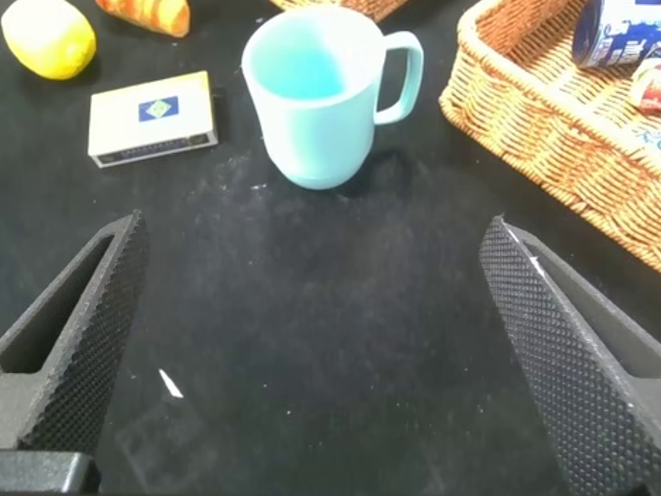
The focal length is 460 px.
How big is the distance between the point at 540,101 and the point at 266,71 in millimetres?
163

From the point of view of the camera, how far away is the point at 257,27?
0.409 m

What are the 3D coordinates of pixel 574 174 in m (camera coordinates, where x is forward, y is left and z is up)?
(0.300, -0.149, 0.045)

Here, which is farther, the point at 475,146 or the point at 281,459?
the point at 475,146

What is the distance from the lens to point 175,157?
34.8 centimetres

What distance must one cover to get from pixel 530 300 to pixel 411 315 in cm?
18.7

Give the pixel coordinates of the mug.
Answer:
(318,92)

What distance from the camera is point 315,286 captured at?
0.983 feet

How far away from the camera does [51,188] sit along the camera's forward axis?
33.7 centimetres

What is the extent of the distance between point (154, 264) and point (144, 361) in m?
0.067

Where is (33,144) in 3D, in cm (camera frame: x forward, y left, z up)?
(35.7, 24.7, 8.6)

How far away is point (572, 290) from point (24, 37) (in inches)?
16.76

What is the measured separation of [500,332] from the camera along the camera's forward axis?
28.4 centimetres

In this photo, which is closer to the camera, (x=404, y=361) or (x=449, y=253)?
(x=404, y=361)

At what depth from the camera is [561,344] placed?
94mm

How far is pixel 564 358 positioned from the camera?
93mm

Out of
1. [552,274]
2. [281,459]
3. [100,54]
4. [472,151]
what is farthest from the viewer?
[100,54]

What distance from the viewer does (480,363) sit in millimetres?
276
